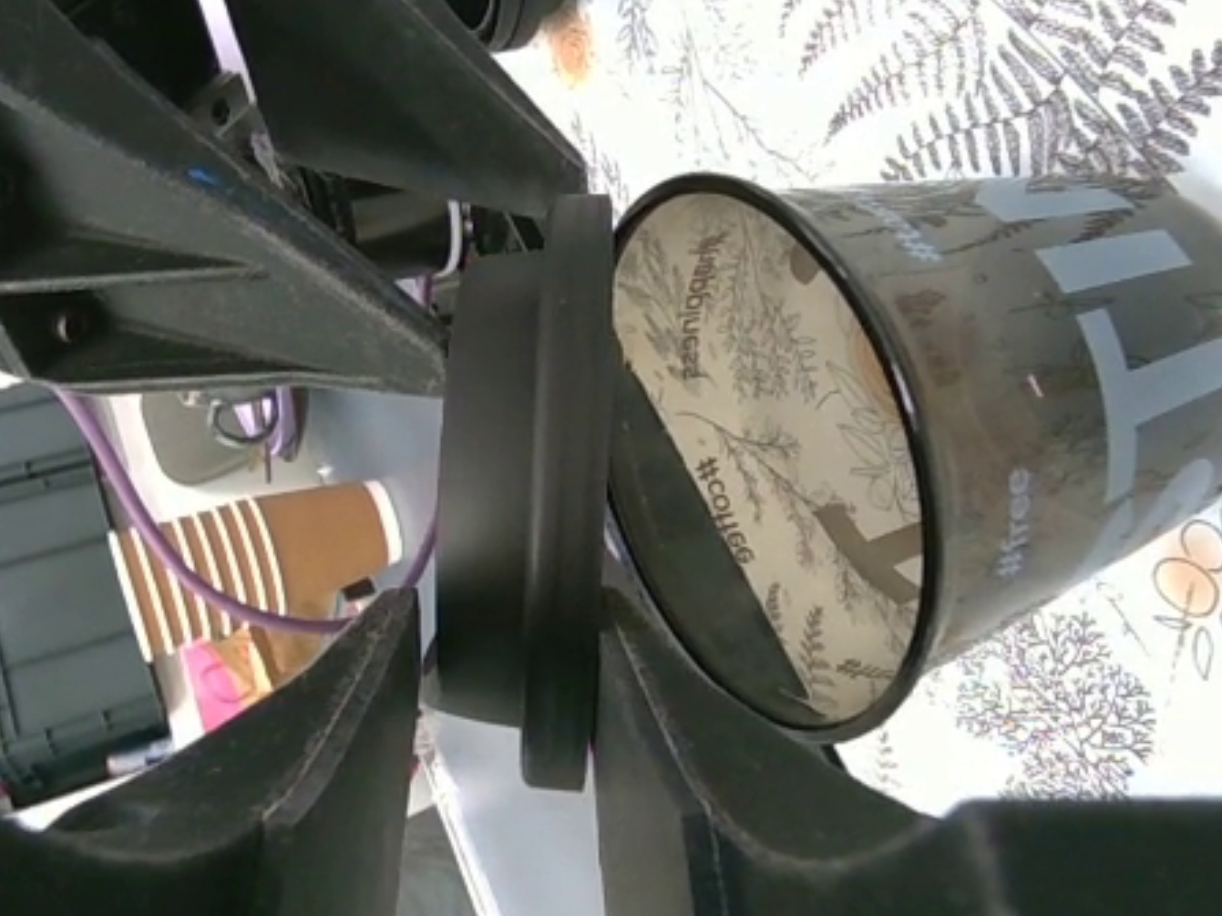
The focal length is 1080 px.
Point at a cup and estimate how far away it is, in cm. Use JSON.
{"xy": [908, 403], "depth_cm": 13.4}
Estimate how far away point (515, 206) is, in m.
0.21
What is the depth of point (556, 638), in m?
0.13
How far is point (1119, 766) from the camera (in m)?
0.23
